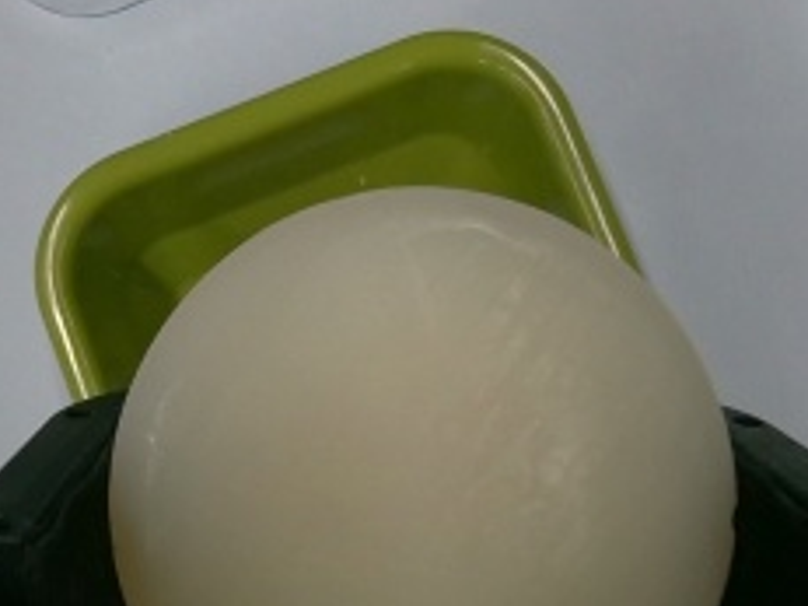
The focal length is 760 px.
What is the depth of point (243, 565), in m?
0.072
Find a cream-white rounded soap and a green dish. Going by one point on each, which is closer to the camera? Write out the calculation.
Cream-white rounded soap: at (421, 488), depth ≈ 6.9 cm
Green dish: at (442, 110), depth ≈ 13.3 cm
Comparison: 6.9 < 13.3
Closer to the camera: cream-white rounded soap
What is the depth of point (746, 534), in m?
0.079
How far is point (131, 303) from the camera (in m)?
0.139
